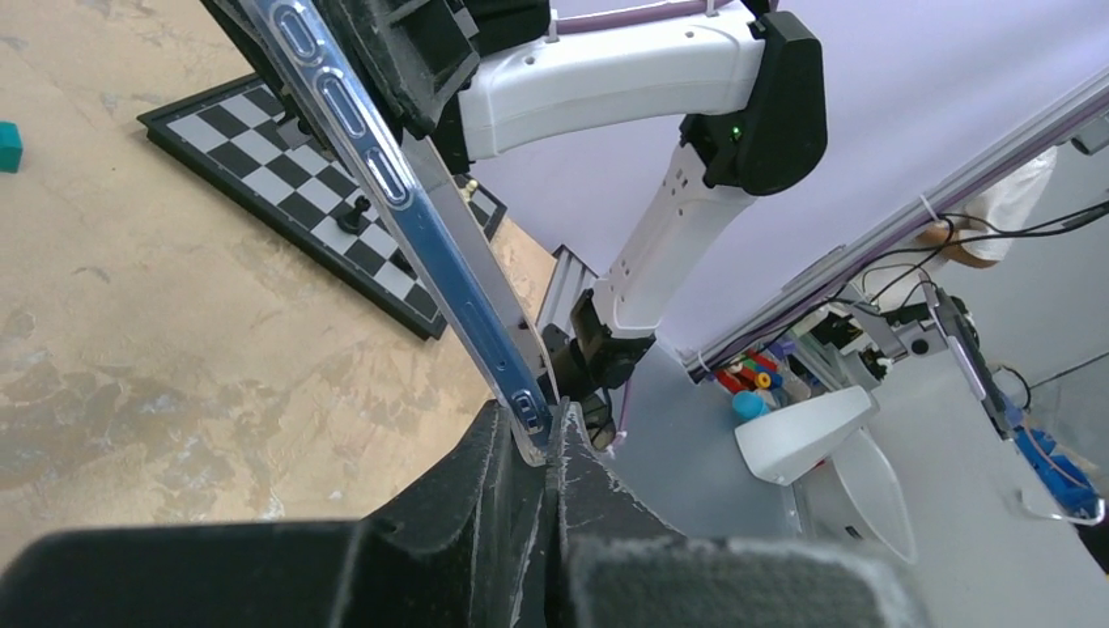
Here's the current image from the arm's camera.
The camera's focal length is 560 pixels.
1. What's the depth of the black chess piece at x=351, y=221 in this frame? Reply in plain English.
From where the picture was taken, the black chess piece at x=351, y=221 is about 55.9 cm away.
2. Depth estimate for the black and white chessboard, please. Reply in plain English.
The distance between the lens and the black and white chessboard is 52.3 cm.
